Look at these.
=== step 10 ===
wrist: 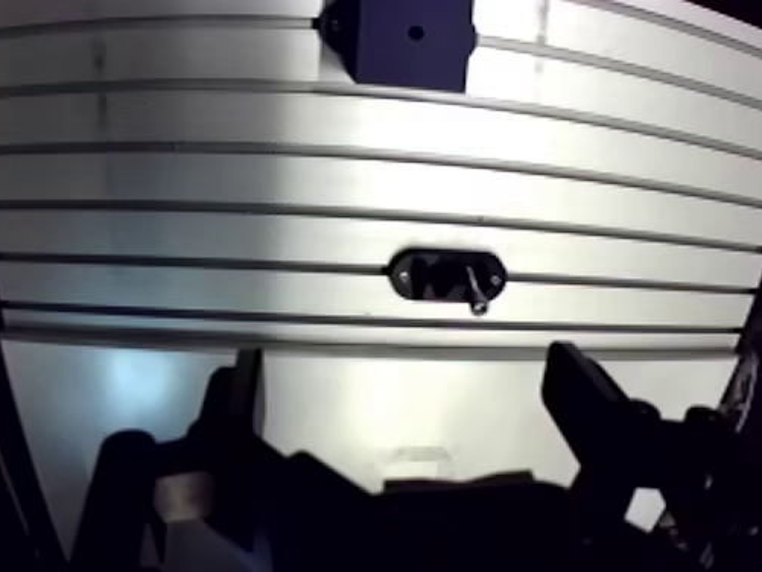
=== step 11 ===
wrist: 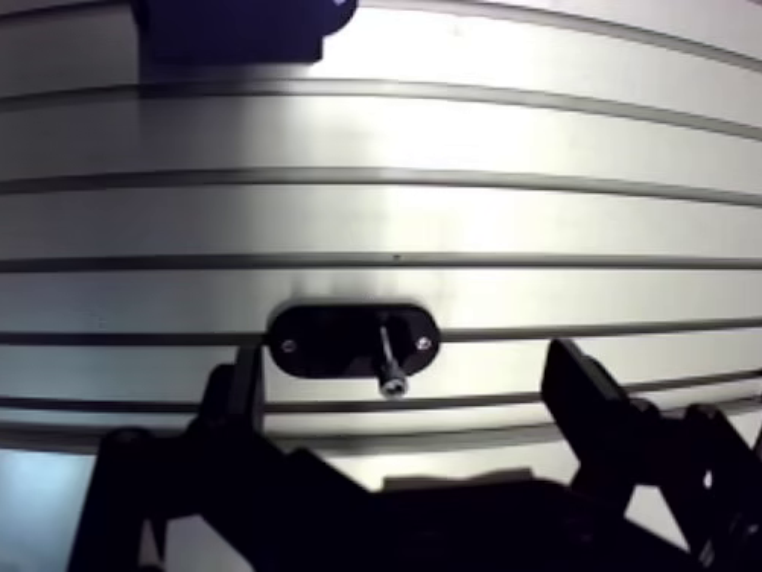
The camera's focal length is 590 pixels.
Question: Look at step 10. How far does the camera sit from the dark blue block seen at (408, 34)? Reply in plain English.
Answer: Judging by eye, the dark blue block seen at (408, 34) is 34.4 cm from the camera.

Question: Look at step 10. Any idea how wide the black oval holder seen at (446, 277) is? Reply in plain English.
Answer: The physical width of the black oval holder seen at (446, 277) comes out to 4.6 cm.

